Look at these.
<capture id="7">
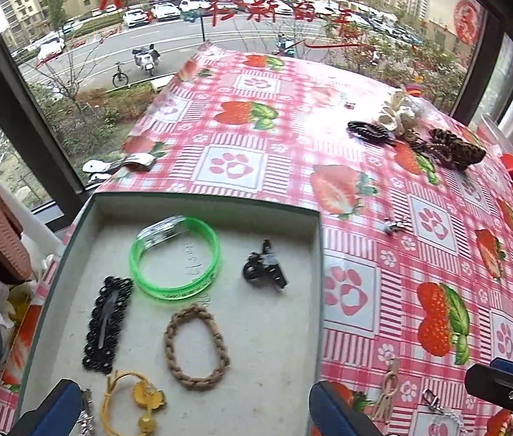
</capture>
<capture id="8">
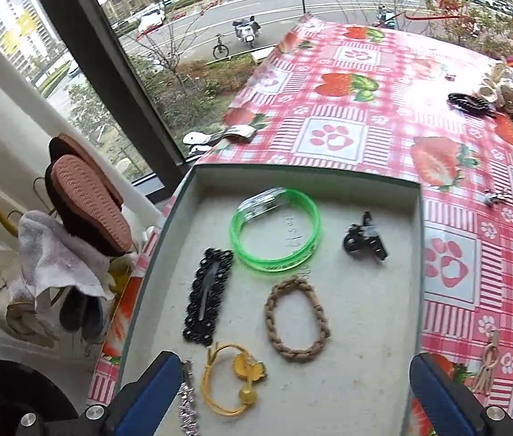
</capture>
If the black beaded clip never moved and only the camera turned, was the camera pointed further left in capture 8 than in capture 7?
Yes
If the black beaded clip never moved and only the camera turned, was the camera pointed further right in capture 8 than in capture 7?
No
